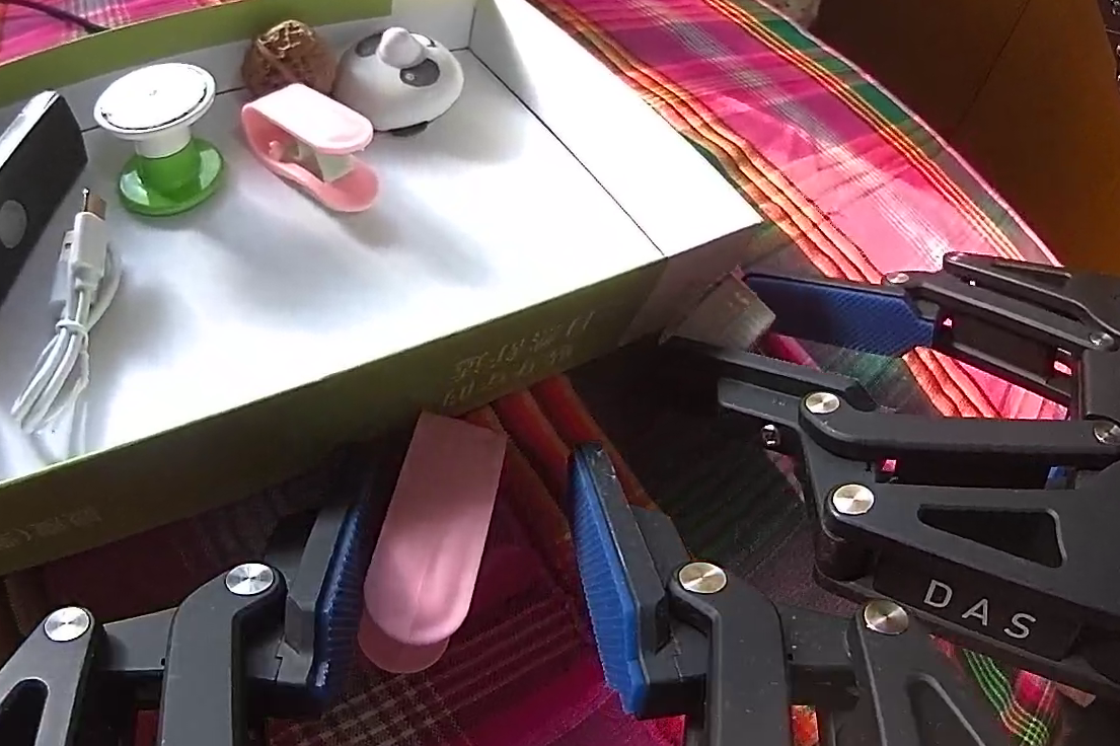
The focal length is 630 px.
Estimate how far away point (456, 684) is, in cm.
10.2
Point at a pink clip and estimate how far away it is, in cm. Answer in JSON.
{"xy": [307, 139], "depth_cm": 15.2}
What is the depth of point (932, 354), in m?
0.176
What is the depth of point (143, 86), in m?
0.146
